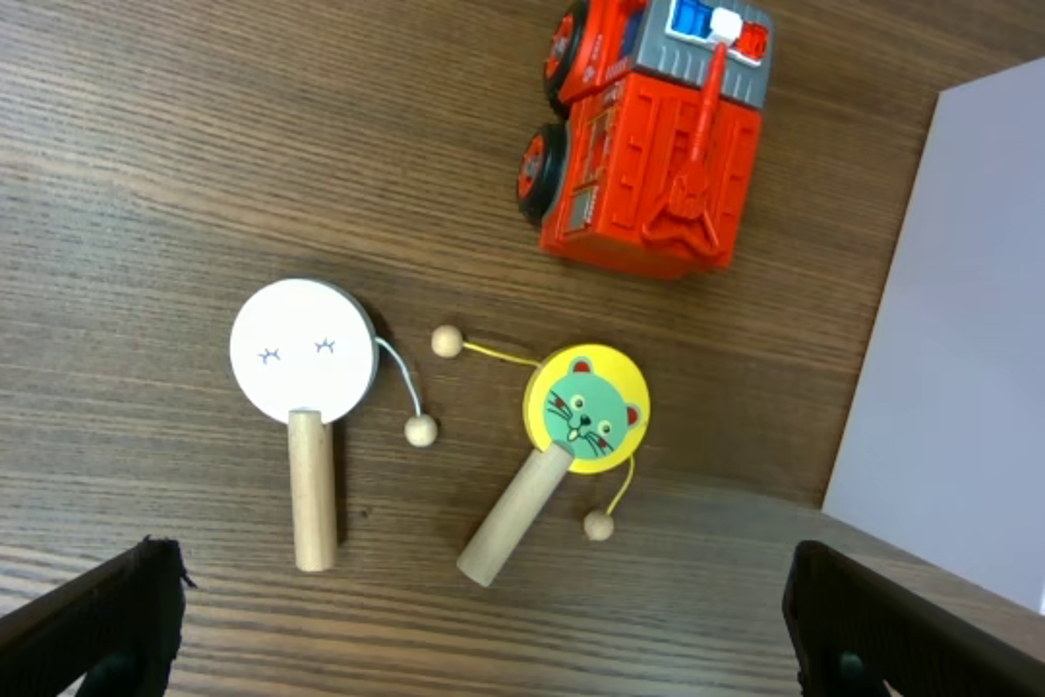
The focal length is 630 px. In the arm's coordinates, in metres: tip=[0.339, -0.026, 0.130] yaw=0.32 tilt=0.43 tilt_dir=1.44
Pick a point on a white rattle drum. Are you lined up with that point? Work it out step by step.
White rattle drum: pixel (302, 351)
Spot straight below the gripper: (412, 415)
Error right in the picture: about -0.037 m
Error up in the picture: about 0.024 m
Picture right, in the arm's axes = (cos(yaw), sin(yaw)) = (cos(0.32), sin(0.32)) = (0.949, 0.315)
Picture up, in the arm's axes = (-sin(yaw), cos(yaw)) = (-0.315, 0.949)
Move = error right * picture right + error up * picture up = -0.037 * (0.949, 0.315) + 0.024 * (-0.315, 0.949) = (-0.043, 0.011) m
New position = tip + move = (0.339, -0.026) + (-0.043, 0.011) = (0.296, -0.015) m
Length of the move = sqrt((-0.043)^2 + 0.011^2) = 0.044 m
Lined up (within 0.02 m)? 0.044 >= 0.02, so no
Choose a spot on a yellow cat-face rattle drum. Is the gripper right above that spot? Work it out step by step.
Yellow cat-face rattle drum: pixel (587, 413)
Spot straight below the gripper: (412, 415)
Error right in the picture: about 0.066 m
Error up in the picture: about 0.000 m
Picture right, in the arm's axes = (cos(yaw), sin(yaw)) = (cos(0.32), sin(0.32)) = (0.949, 0.315)
Picture up, in the arm's axes = (-sin(yaw), cos(yaw)) = (-0.315, 0.949)
Move = error right * picture right + error up * picture up = 0.066 * (0.949, 0.315) + 0.000 * (-0.315, 0.949) = (0.063, 0.021) m
New position = tip + move = (0.339, -0.026) + (0.063, 0.021) = (0.402, -0.005) m
Length of the move = sqrt(0.063^2 + 0.021^2) = 0.066 m
Lined up (within 0.02 m)? 0.066 >= 0.02, so no
